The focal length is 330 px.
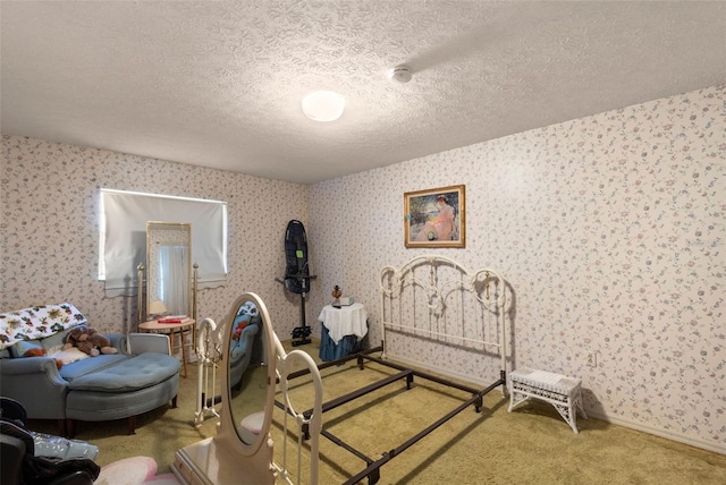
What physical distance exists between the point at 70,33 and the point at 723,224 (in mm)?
3961

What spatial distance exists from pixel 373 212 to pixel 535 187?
1996 millimetres

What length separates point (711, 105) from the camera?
2188mm

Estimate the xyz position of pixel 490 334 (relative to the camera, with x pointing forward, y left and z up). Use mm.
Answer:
(3236, -1270, -920)

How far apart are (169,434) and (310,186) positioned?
3.81 meters

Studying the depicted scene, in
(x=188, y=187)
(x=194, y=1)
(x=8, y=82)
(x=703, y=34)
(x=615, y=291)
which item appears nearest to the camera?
(x=194, y=1)

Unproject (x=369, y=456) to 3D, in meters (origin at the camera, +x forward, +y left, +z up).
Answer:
(2.17, -0.04, -1.42)

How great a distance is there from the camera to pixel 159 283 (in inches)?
145

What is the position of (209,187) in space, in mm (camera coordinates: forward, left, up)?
(4227, 1997, 715)

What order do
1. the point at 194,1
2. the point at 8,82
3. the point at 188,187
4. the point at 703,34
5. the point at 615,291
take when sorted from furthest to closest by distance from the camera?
the point at 188,187
the point at 615,291
the point at 8,82
the point at 703,34
the point at 194,1

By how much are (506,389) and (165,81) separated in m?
3.65

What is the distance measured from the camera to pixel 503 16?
1521mm

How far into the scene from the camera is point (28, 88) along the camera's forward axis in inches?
83.7

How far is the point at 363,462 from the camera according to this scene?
2.13m

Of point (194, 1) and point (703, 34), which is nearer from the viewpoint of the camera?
point (194, 1)

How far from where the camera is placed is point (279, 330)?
491 cm

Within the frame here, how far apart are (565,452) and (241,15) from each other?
319 cm

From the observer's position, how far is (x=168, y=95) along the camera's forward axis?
7.32 feet

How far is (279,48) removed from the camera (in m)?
1.72

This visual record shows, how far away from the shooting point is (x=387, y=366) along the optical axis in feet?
11.9

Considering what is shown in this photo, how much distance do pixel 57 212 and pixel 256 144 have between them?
6.66ft

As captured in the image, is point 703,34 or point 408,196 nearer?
point 703,34

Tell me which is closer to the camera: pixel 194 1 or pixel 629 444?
pixel 194 1
